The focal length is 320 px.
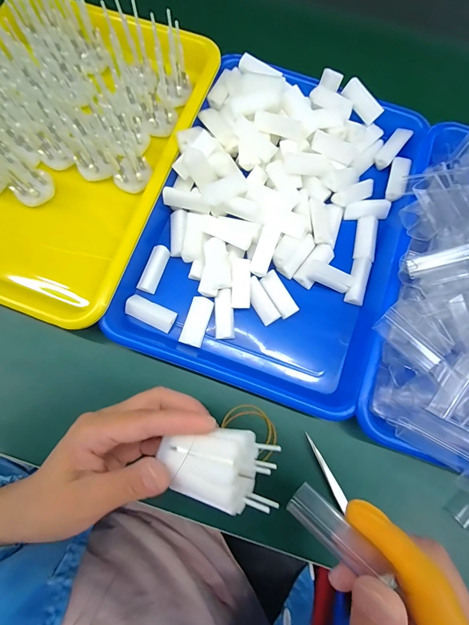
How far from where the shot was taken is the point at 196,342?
0.295 m

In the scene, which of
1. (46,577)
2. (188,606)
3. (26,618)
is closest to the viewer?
(26,618)

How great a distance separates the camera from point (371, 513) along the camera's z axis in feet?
0.529

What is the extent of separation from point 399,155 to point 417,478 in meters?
0.327

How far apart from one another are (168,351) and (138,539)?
0.190 m

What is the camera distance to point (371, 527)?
0.518 ft

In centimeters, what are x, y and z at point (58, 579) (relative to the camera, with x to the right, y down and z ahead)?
(-12.0, 18.2, 21.6)

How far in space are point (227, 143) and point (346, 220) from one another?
0.477 ft

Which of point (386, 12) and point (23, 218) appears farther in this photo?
point (386, 12)

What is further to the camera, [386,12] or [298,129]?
[386,12]

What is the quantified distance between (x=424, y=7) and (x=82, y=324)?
200.7cm

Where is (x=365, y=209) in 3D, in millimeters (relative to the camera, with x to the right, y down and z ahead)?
(136, -107, 329)

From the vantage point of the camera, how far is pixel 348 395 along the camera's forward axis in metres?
0.279

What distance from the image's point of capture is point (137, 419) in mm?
196

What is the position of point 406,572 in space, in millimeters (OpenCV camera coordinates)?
(78, 118, 144)

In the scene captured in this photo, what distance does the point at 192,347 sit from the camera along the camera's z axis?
0.974ft

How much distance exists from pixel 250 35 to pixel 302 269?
4.775 ft

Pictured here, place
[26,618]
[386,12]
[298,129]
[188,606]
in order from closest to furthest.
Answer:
[26,618] → [188,606] → [298,129] → [386,12]

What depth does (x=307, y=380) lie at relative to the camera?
0.298 m

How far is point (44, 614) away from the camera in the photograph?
0.642 feet

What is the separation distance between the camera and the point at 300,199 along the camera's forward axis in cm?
32.3

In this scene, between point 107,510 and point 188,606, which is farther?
point 188,606

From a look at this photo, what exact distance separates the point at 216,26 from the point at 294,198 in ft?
4.291
